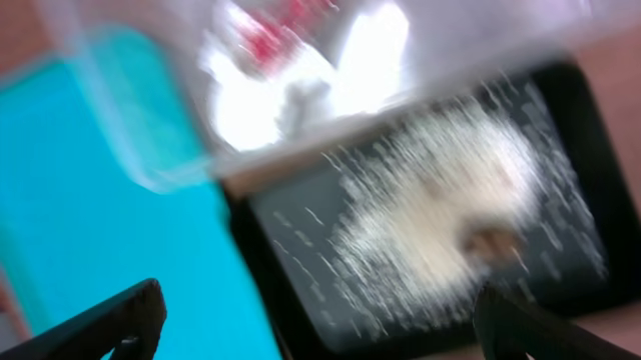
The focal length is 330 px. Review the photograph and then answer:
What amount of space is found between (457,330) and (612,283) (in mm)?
120

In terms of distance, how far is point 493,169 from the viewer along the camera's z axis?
249mm

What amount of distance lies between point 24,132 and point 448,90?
434 millimetres

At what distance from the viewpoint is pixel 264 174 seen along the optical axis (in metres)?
0.298

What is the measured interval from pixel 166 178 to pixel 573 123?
0.346m

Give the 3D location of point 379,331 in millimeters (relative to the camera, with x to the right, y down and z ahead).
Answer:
(57, 141, 298)

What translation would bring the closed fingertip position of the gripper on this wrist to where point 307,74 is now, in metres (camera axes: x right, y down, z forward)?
(-0.007, -0.114, 0.152)

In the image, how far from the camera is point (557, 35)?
22.5cm

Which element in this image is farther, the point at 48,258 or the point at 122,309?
the point at 48,258

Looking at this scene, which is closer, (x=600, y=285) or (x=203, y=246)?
(x=600, y=285)

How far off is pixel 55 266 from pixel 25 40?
0.251 m

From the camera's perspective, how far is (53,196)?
359 mm

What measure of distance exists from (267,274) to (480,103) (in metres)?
0.225

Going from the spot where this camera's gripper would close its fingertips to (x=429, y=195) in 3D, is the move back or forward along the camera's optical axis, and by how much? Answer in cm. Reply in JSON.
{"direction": "forward", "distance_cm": 16.9}

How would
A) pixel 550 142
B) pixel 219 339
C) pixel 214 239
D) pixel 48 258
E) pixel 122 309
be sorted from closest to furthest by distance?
pixel 122 309
pixel 550 142
pixel 214 239
pixel 219 339
pixel 48 258

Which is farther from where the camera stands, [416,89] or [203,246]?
[203,246]

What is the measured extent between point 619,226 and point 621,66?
4.38 inches

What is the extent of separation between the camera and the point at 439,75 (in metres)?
0.248

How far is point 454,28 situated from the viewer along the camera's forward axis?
9.40 inches

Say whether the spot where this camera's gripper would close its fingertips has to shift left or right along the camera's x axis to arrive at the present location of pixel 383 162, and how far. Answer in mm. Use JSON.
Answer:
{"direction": "right", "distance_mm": 54}

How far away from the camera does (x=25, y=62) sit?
0.338 m

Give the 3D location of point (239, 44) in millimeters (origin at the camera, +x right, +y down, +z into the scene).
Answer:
(-55, -95, 229)

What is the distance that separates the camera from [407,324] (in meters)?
0.290

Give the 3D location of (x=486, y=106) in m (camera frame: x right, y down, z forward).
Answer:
(0.127, -0.054, 0.243)

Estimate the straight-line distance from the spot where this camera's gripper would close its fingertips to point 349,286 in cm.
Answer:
21.4

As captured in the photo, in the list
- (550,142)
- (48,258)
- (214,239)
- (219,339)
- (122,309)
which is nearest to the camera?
(122,309)

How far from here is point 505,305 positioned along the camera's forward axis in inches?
3.15
